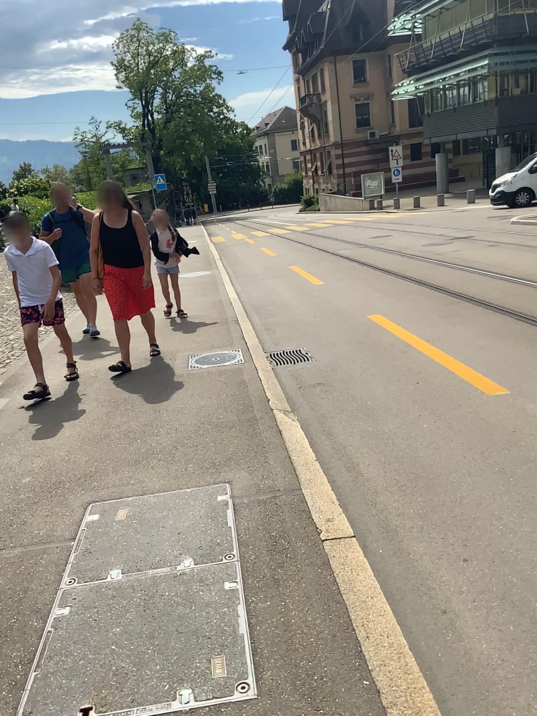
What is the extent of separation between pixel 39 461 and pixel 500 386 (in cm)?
313

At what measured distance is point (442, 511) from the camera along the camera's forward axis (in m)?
2.78

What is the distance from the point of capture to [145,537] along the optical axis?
269 cm

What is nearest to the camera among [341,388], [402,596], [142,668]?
[142,668]

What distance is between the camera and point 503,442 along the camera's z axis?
3.37 metres

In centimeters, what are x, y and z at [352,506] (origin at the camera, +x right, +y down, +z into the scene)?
(42, 77, 292)

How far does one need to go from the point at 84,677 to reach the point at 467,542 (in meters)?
1.58

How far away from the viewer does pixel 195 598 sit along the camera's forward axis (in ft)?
7.34

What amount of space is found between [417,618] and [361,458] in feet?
4.37

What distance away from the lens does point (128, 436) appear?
12.6 feet

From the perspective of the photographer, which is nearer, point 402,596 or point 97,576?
point 402,596

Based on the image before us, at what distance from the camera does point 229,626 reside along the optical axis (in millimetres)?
2078

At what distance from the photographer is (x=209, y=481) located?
316 cm

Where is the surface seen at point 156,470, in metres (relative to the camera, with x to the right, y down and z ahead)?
(-0.62, 0.67, 3.34)

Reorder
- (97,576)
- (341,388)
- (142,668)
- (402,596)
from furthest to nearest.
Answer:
1. (341,388)
2. (97,576)
3. (402,596)
4. (142,668)

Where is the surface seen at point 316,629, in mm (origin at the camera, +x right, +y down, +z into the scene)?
(166, 948, 2018)

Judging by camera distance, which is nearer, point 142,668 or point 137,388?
point 142,668

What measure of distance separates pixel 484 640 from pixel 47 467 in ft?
8.22

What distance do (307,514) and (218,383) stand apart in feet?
7.08

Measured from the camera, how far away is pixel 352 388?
14.8 feet

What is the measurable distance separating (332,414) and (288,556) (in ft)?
5.66

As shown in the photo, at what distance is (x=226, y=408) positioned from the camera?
13.8 feet
